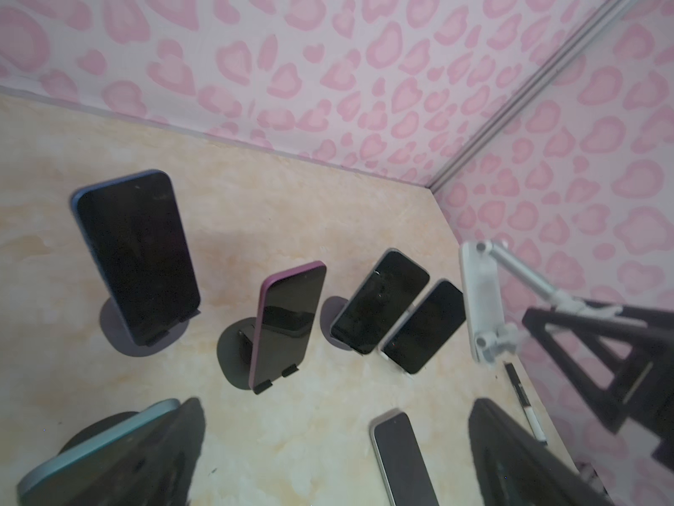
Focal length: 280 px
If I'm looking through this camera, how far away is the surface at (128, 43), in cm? That's 39.6 cm.
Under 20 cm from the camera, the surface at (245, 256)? No
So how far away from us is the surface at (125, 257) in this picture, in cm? Looks like 22.9 cm.
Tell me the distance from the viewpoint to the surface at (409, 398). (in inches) Somewhere near 17.9 in.
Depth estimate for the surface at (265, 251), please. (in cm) Looks like 45.5 cm.
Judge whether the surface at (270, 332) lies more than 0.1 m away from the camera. Yes
